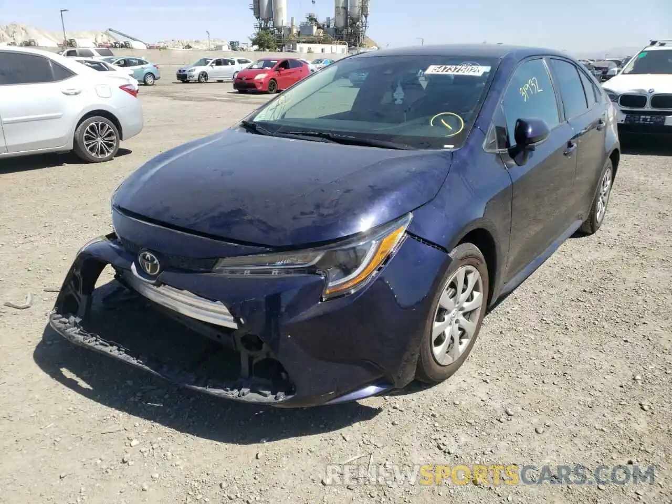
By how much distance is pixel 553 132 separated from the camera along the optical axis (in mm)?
3643

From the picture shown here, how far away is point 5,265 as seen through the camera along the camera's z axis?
4223 millimetres

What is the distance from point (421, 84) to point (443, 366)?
5.71ft

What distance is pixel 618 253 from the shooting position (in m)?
4.69

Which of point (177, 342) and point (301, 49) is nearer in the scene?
point (177, 342)

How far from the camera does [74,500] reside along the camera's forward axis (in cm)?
213

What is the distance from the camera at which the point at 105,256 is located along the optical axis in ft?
8.73

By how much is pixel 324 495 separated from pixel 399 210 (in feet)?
3.96

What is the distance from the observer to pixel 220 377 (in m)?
2.40

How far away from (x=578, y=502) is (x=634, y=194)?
541cm

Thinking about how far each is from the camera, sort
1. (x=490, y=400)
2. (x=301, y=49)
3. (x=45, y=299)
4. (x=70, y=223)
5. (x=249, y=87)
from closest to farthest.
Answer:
(x=490, y=400) → (x=45, y=299) → (x=70, y=223) → (x=249, y=87) → (x=301, y=49)

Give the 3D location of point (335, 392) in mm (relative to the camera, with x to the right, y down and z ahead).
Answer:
(-1, 589, 2311)

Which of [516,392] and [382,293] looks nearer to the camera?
[382,293]

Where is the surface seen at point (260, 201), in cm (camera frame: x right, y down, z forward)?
(-34, -23, 246)

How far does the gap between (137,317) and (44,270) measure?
1796 millimetres

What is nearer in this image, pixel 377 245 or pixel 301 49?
pixel 377 245

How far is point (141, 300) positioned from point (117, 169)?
5431 mm

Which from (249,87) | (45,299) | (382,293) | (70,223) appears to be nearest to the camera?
(382,293)

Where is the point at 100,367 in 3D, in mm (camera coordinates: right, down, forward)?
(-1252, 611, 2922)

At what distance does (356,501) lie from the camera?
215cm

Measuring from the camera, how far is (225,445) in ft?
7.96

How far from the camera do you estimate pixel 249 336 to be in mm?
2287

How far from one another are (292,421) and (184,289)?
0.82m
